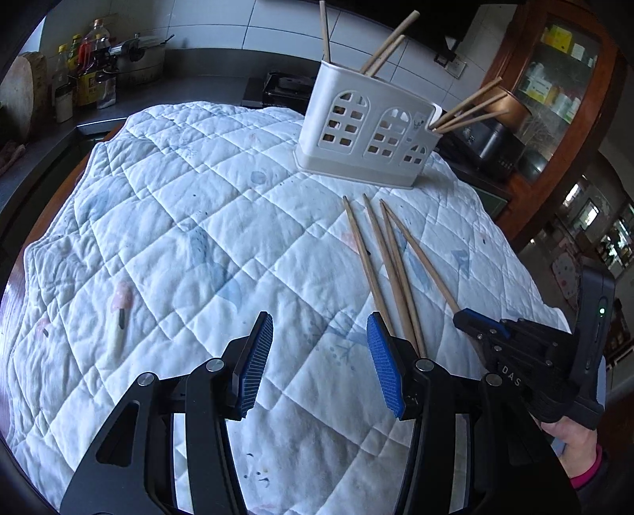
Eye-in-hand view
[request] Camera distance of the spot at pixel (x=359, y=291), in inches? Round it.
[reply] 8 in
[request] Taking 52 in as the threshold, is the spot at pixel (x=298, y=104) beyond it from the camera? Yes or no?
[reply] No
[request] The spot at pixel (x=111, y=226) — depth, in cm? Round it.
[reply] 17 cm
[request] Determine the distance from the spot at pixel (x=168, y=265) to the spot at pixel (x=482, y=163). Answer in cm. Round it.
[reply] 105 cm
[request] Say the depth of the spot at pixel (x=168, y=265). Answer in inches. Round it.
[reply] 6 in
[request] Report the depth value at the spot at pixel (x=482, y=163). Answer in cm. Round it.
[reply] 77 cm
